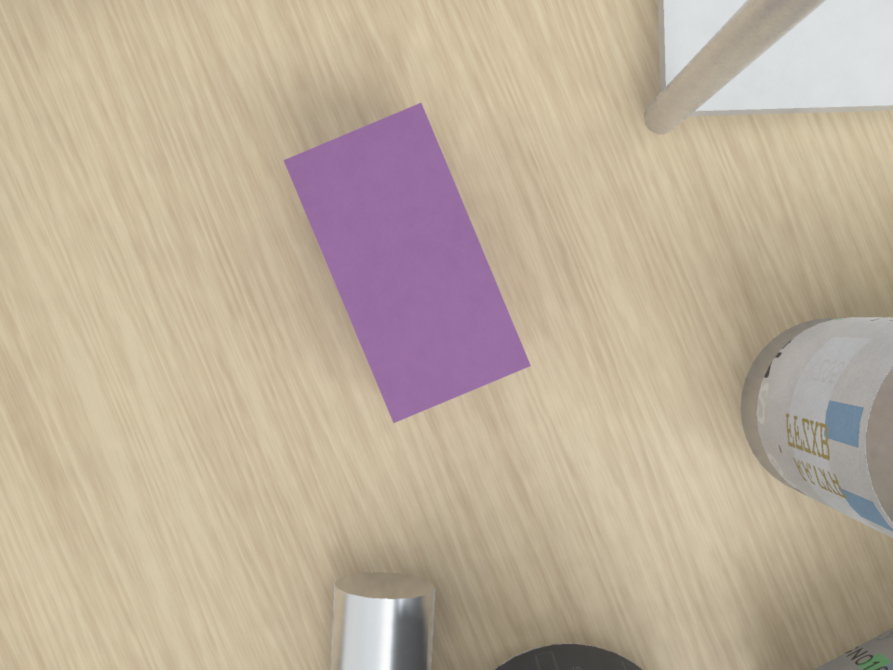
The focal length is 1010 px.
Looking through the camera, the block at (x=406, y=262) is about 23.1 centimeters away.
In terms of distance to the camera, between the spot at (x=353, y=188) and the spot at (x=378, y=579) the larger belongs to the spot at (x=378, y=579).
The spot at (x=232, y=170) is farther from the camera than the spot at (x=889, y=425) by 9.3 centimeters.
Of the spot at (x=467, y=371) and the spot at (x=674, y=140), the one in front from the camera's view is the spot at (x=467, y=371).
The spot at (x=842, y=640) has a depth from the camera of 28.3 centimeters.
The Euclidean distance from the spot at (x=889, y=425) to the block at (x=406, y=262) measures 10.7 centimeters.
